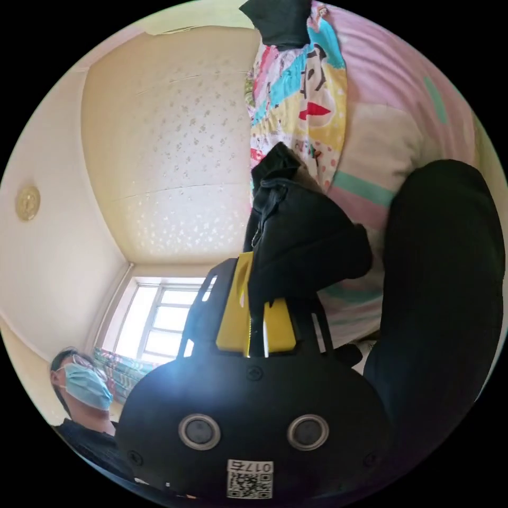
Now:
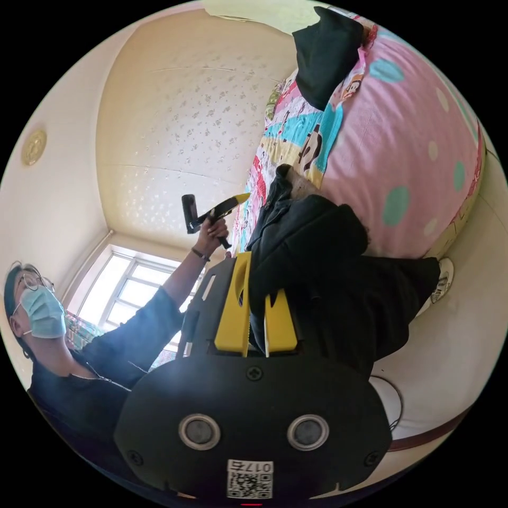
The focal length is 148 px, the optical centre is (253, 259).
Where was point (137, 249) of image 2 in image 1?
[162, 275]
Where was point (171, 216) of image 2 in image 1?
[186, 234]
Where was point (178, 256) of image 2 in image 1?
[202, 272]
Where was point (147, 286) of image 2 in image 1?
[179, 309]
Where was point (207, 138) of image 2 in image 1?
[198, 146]
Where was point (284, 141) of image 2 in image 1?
[276, 106]
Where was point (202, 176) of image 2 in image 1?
[205, 185]
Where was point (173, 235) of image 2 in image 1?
[193, 253]
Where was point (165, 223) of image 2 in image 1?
[181, 242]
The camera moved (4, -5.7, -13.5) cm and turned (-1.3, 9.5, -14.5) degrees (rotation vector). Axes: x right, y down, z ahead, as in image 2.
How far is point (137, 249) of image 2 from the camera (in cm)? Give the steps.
Same point in image 1: (162, 275)
Lens distortion: too large to triangulate
Depth ≈ 246.6 cm
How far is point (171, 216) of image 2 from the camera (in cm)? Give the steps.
Same point in image 1: (186, 234)
Lens distortion: too large to triangulate
Depth ≈ 234.2 cm
